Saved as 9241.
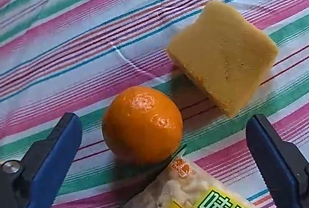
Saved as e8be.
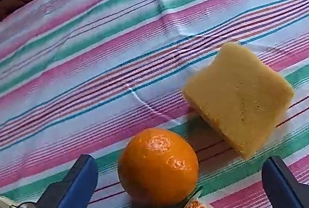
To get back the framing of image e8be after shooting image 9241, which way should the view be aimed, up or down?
Up.
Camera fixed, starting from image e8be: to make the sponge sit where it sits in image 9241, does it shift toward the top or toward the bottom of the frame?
Toward the top.
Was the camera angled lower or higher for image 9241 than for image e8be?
Lower.
